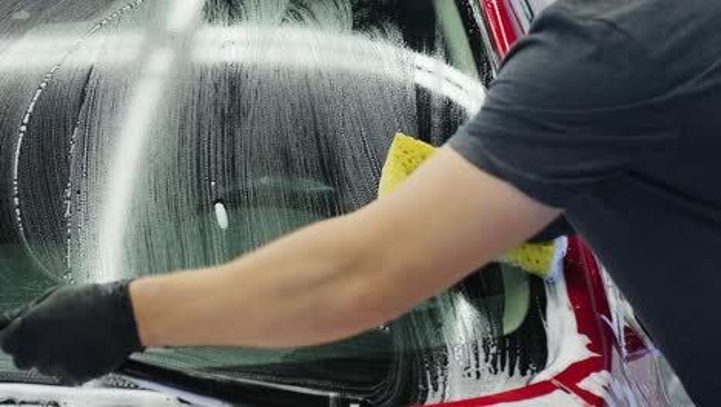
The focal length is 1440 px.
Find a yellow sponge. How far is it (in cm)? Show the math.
Position in the image: (516, 256)
Edge pixels: (389, 151), (558, 272)
Apparent size = sqrt((558 - 389)^2 + (272 - 151)^2) = 208 px
Physical size ≈ 20.5 cm
Depth = focal length * physical size / apparent size = 1440 * 20.5 / 208 = 141.9 cm
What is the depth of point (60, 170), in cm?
147.3
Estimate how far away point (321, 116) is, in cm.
154.4
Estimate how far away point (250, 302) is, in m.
1.057
